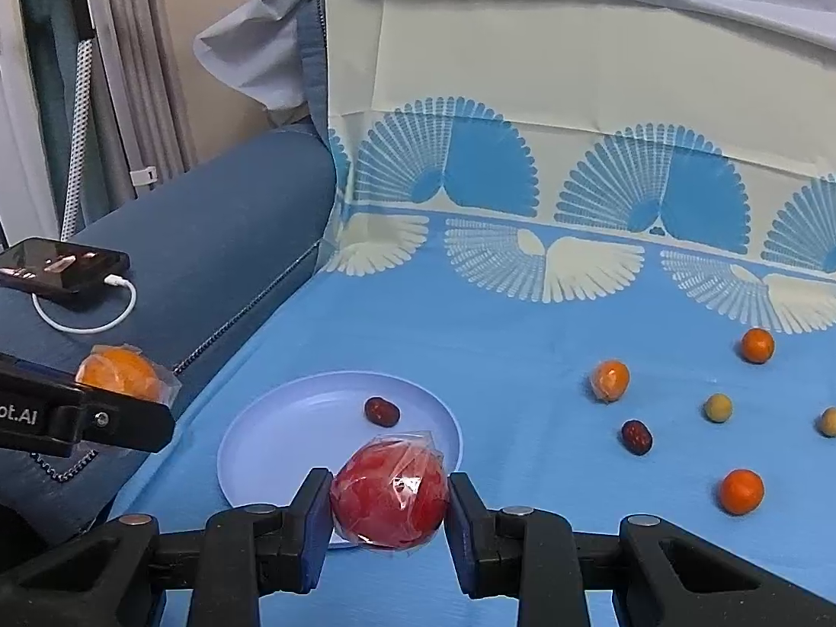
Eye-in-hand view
In reality, the wrapped red fruit is 28mm wide.
The wrapped red fruit sits 127mm from the camera.
Straight-line distance, the plate at (273,443) to the wrapped red fruit at (389,501): 383mm.
